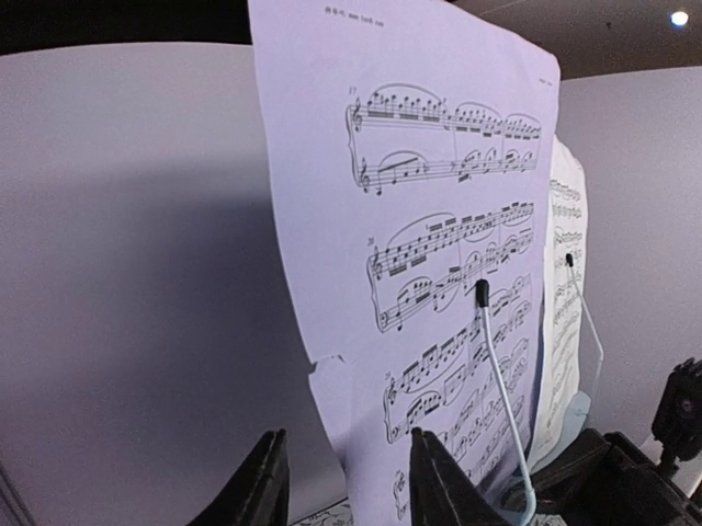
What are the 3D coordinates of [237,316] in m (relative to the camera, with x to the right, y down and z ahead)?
(-0.174, 0.092, 0.569)

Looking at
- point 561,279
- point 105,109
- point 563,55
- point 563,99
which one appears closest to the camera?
point 561,279

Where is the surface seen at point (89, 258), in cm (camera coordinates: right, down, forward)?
(-34.8, 0.0, 42.2)

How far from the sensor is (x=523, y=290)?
0.21 m

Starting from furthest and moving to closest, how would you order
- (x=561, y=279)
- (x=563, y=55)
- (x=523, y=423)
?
1. (x=563, y=55)
2. (x=561, y=279)
3. (x=523, y=423)

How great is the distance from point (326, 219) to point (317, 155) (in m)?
0.02

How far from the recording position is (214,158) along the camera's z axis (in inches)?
20.30

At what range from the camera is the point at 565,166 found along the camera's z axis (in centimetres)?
30.6

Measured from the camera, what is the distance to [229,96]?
0.52 metres

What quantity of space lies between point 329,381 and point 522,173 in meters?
0.16

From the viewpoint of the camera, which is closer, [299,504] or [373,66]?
[373,66]

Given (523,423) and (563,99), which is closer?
(523,423)

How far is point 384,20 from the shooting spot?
10.6cm

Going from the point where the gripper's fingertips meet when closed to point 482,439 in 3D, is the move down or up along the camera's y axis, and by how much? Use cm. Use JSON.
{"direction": "down", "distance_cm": 5.1}

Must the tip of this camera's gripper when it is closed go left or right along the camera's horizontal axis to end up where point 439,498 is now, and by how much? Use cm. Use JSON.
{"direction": "right", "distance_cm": 1.8}

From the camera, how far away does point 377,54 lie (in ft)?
0.35

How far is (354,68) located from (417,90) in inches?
1.19

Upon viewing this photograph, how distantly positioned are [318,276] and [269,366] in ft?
1.83

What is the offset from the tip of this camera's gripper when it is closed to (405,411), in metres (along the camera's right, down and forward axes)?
(0.021, 0.004, 0.035)

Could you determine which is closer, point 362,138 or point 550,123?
point 362,138

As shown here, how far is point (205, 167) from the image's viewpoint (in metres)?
0.51

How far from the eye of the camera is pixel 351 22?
3.86 inches

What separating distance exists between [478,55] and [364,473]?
0.561 ft

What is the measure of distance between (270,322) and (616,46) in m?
3.41

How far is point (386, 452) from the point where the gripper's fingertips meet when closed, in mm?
35

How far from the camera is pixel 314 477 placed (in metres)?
0.70

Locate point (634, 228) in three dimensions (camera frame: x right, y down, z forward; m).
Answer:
(0.647, -0.067, 0.673)
